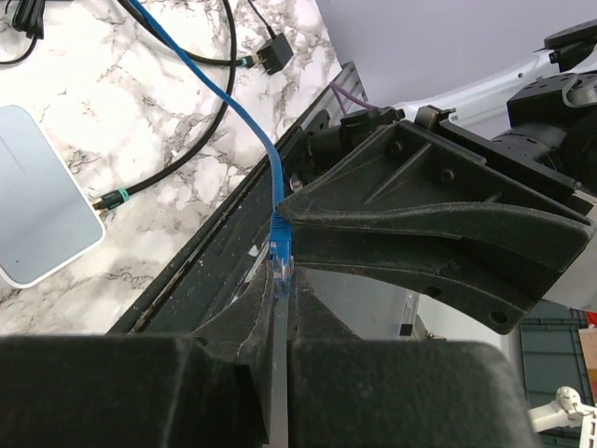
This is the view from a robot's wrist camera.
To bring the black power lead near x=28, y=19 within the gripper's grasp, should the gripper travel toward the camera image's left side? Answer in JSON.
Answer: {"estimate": "yes"}
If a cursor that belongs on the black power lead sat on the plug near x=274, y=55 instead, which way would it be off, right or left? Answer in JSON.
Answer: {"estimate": "right"}
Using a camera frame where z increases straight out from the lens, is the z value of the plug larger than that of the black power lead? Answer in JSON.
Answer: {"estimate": "yes"}
